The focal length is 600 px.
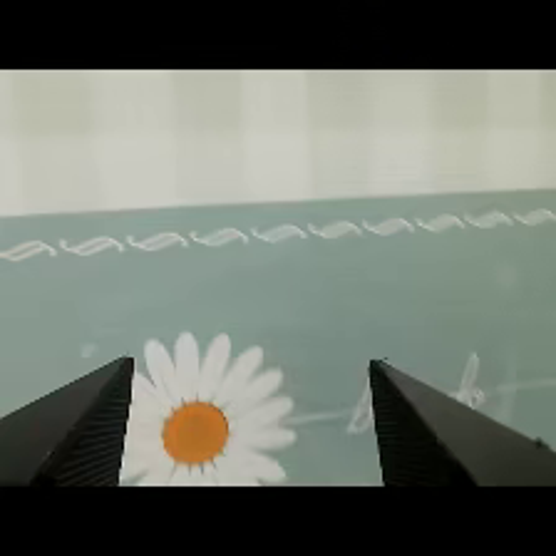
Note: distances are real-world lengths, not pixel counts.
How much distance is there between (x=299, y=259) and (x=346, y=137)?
0.077 metres

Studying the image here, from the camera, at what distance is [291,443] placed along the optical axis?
36.1 cm

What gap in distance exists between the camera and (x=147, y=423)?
1.105ft

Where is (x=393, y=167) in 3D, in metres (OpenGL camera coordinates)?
(0.082, 0.073, -0.362)

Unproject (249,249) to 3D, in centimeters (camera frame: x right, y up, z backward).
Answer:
(-0.6, 2.2, -34.4)

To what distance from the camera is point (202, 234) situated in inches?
13.24

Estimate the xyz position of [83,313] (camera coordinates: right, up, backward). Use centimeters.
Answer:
(-9.5, -1.4, -32.3)

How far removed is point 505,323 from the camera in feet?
1.290

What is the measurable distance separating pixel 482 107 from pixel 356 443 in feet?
0.737

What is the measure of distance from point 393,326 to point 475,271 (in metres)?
0.066

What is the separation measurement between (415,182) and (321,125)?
0.229ft

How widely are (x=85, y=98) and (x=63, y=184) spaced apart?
0.154ft

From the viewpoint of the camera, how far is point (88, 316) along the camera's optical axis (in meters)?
0.324

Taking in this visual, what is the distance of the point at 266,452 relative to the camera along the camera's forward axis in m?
0.357

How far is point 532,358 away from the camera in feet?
1.315

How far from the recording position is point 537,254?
39.5 cm

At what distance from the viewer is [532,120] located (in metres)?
0.384

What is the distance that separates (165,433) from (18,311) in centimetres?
10.5
